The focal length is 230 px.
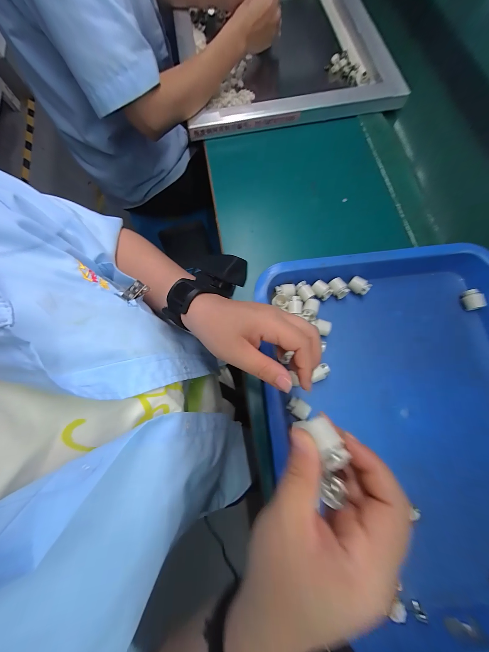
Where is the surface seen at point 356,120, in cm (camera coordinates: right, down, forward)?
(22.0, -40.5, 45.0)

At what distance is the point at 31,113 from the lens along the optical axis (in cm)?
162.3

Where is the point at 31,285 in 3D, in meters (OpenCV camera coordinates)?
(-0.147, -0.028, 0.158)

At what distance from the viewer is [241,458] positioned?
44.4 cm

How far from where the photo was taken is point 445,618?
0.232m

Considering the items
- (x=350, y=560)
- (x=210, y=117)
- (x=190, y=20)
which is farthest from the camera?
(x=190, y=20)

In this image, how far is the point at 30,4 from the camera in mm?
306

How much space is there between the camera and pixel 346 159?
0.480 meters

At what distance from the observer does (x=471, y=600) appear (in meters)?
0.240

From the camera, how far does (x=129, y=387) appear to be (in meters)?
0.180

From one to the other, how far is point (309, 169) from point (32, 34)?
0.500 meters

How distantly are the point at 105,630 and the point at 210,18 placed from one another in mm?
1032

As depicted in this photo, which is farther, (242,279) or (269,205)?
(269,205)

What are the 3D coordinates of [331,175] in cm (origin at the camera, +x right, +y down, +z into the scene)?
(19.5, -33.8, 51.2)

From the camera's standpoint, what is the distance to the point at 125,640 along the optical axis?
155mm

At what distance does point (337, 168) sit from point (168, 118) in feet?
1.155

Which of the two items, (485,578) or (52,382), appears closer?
(52,382)

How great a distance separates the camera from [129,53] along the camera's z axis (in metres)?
0.334

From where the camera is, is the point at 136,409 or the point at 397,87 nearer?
the point at 136,409

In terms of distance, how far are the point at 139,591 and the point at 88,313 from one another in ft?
0.681

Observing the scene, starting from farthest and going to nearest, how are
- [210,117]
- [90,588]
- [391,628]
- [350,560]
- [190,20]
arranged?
[190,20] → [210,117] → [391,628] → [90,588] → [350,560]

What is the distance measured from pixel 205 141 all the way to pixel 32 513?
56.3 centimetres

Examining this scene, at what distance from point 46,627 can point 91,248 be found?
278 millimetres
